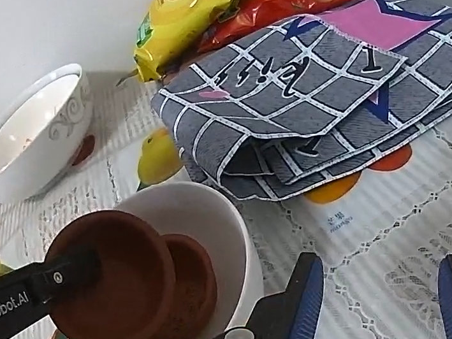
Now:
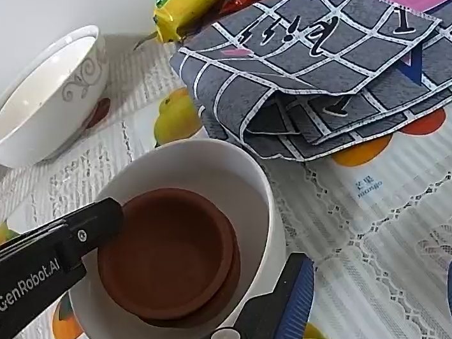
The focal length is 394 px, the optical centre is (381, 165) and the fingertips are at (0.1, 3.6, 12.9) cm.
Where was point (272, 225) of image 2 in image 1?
[249, 262]
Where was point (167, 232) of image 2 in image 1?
[153, 269]
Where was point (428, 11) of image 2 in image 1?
[394, 49]
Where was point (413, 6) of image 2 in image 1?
[380, 44]
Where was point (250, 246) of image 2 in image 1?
[228, 282]
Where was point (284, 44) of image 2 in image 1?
[257, 85]
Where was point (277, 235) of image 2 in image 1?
[254, 270]
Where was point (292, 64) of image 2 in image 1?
[266, 106]
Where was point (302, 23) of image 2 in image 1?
[275, 65]
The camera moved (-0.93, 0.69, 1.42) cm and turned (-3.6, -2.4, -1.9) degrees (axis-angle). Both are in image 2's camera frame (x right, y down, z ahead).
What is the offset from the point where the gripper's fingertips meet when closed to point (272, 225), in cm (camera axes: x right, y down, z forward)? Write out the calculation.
In image 1: (249, 262)
Lens distortion: too large to triangulate
Estimated depth: about 15.5 cm
Right of the camera: about -4.4 cm
Down from the camera: about 2.5 cm
From the fingertips = (right, down, depth) - fingertips = (-4.4, 2.5, 15.5) - (0.1, 3.6, 12.9) = (-4.5, -1.1, 2.6) cm
Between the fingers? no
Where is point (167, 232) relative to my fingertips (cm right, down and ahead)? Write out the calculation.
In image 1: (153, 269)
Lens distortion: too large to triangulate
Estimated depth: about 18.2 cm
Right of the camera: about -11.1 cm
Down from the camera: about 3.5 cm
From the fingertips = (right, down, depth) - fingertips = (-11.1, 3.5, 18.2) - (0.1, 3.6, 12.9) = (-11.2, -0.1, 5.3) cm
Between the fingers? no
